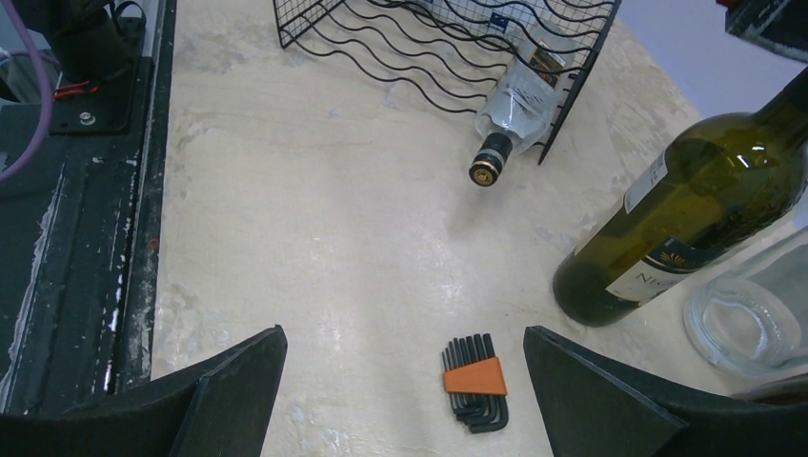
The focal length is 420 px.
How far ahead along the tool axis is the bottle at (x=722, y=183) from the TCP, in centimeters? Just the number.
10.5

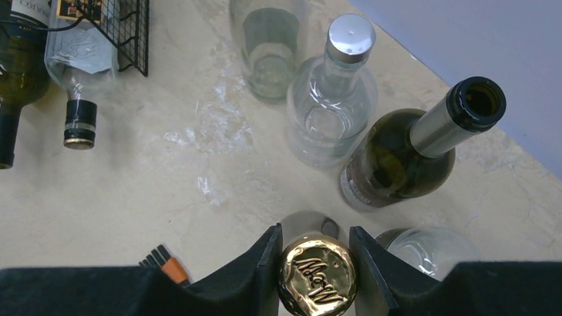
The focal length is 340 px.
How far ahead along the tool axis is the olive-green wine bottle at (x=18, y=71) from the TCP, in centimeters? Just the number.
26.0

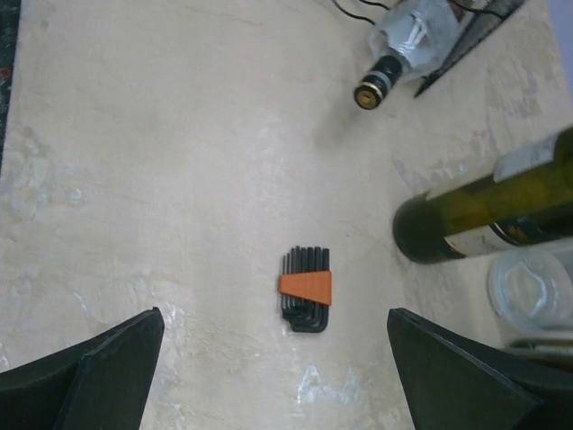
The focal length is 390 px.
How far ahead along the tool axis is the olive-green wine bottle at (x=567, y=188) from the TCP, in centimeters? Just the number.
10.8

